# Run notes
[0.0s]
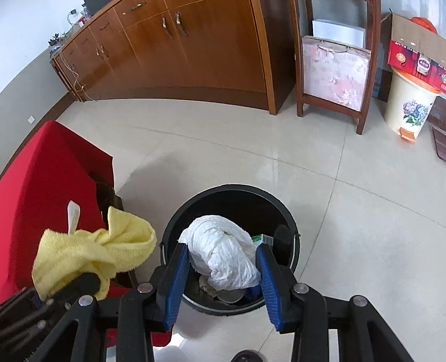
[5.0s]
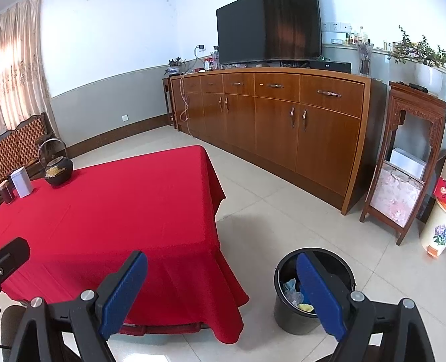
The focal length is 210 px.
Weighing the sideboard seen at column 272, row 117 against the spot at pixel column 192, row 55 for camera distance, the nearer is the sideboard seen at column 272, row 117.
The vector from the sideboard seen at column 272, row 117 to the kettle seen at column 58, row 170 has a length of one thousand two hundred twenty-five millimetres.
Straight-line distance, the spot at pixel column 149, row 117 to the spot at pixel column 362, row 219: two thousand nine hundred fifty-seven millimetres.
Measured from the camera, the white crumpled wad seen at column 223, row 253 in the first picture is one hundred one millimetres away.
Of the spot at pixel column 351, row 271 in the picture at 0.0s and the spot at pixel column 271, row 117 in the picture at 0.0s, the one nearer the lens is the spot at pixel column 351, row 271 in the picture at 0.0s.
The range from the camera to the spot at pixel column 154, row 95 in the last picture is two thousand seven hundred sixty-seven millimetres.
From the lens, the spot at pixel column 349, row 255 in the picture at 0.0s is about four hundred sixty-six millimetres away.
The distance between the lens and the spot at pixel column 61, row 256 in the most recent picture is three hundred thirty-four millimetres.
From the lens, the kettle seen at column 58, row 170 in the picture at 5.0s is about six hundred nineteen millimetres away.
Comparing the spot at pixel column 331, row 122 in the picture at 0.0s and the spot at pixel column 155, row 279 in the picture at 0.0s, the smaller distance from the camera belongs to the spot at pixel column 155, row 279 in the picture at 0.0s.
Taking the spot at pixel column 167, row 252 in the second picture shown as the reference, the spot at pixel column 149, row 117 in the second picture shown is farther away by two thousand five hundred twenty-three millimetres.
